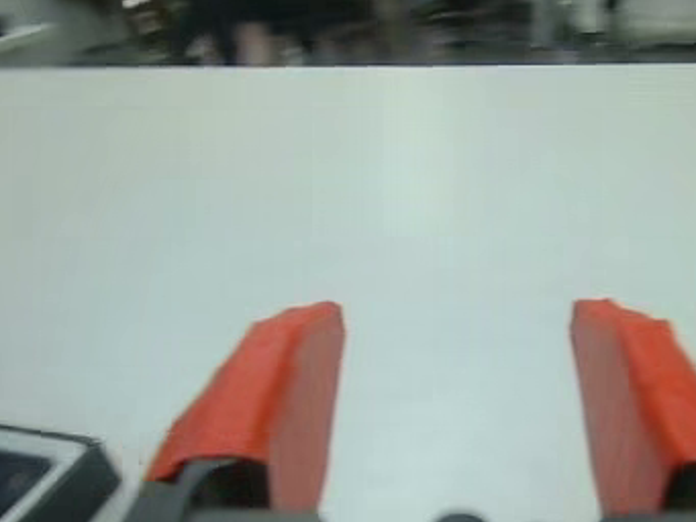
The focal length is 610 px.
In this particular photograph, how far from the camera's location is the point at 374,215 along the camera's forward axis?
1.218 ft

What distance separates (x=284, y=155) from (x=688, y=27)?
10.014ft

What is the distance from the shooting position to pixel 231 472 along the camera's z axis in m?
0.073

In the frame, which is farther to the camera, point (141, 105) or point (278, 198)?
point (141, 105)

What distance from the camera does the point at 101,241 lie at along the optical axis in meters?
0.397

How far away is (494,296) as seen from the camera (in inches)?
10.76

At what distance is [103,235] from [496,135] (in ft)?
0.895

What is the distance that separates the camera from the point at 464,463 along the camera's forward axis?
0.618 feet

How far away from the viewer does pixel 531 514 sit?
0.541 ft

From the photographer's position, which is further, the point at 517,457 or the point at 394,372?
the point at 394,372

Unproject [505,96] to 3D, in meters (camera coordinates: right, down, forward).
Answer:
(0.136, -0.141, 0.544)

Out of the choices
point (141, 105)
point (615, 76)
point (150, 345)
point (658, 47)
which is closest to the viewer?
point (150, 345)

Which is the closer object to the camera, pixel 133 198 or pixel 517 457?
pixel 517 457

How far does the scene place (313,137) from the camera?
0.512 meters

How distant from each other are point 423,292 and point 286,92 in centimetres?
40.0

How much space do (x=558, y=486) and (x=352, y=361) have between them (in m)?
0.103

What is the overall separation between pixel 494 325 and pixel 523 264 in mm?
53

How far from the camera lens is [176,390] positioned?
0.827ft

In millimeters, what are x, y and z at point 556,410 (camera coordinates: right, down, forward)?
(72, 52, 201)

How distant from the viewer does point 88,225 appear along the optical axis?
1.377 ft

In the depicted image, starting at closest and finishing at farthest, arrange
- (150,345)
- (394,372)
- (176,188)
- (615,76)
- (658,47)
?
(394,372), (150,345), (176,188), (615,76), (658,47)

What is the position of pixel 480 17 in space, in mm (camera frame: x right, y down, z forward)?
(737, -1315, 3538)

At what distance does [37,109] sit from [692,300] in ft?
2.196
